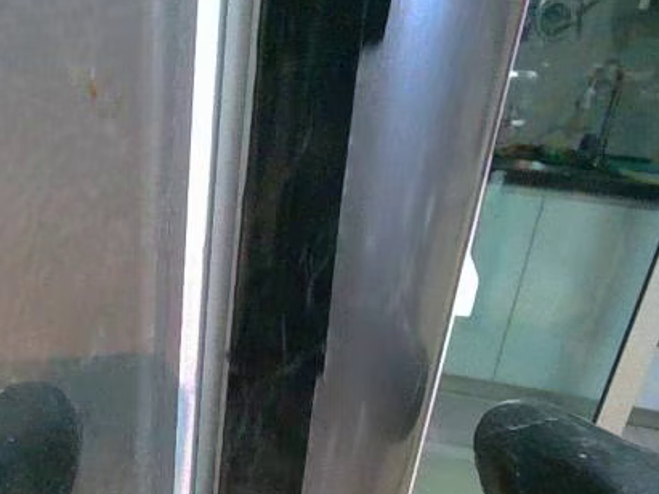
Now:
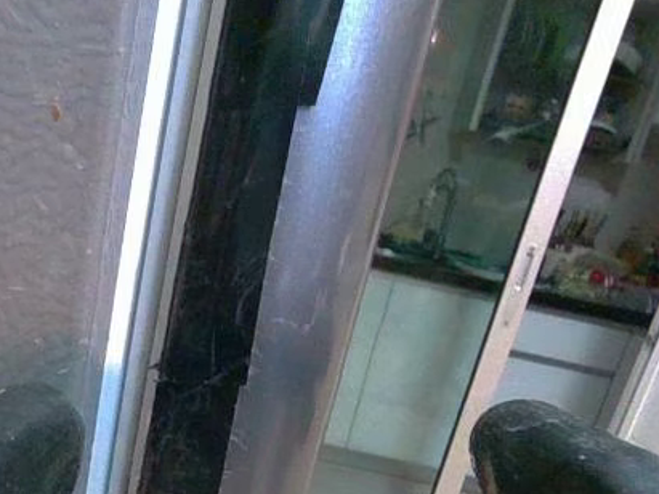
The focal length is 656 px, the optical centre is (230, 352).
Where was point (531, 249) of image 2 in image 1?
out of view
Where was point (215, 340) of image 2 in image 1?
moved
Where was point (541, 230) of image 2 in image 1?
out of view
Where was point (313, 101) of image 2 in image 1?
moved
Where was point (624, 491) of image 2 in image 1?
on the gripper
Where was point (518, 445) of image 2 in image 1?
on the gripper
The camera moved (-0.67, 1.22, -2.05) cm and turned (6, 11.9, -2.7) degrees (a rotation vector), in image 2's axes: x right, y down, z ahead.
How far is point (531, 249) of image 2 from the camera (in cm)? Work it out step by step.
Same point in image 1: out of view, so can't triangulate
Estimated depth ≈ 109.3 cm
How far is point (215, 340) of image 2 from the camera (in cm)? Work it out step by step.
Same point in image 1: it moved, so can't triangulate
Estimated depth ≈ 10.2 cm
